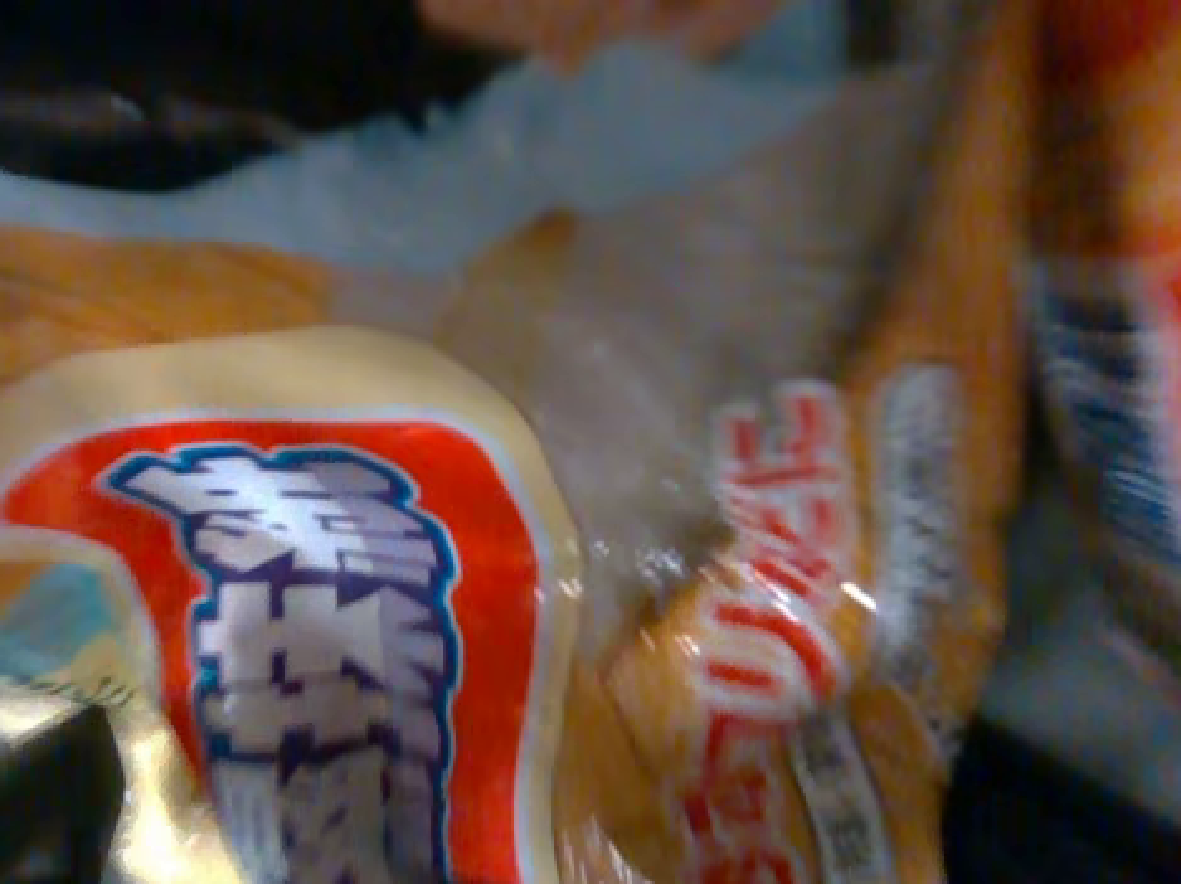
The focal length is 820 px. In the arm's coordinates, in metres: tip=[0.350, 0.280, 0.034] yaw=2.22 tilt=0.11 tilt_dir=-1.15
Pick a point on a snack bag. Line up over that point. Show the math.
Snack bag: at (1177, 222)
Spot straight below the gripper: (519, 671)
Offset right in the image ≈ 0.046 m
Offset up in the image ≈ 0.062 m
Image right, in the arm's axes = (cos(yaw), sin(yaw)) = (cos(2.22), sin(2.22)) = (-0.605, 0.797)
Image up, in the arm's axes = (-sin(yaw), cos(yaw)) = (-0.797, -0.605)
Move = offset right × image right + offset up × image up = 0.046 × (-0.605, 0.797) + 0.062 × (-0.797, -0.605) = (-0.077, -0.001) m
Goal = tip + move = (0.350, 0.280) + (-0.077, -0.001) = (0.273, 0.279) m
Distance to move = √((-0.077)² + (-0.001)²) = 0.077 m
Lined up to begin with (within 0.02 m)? 0.077 ≥ 0.02, so no
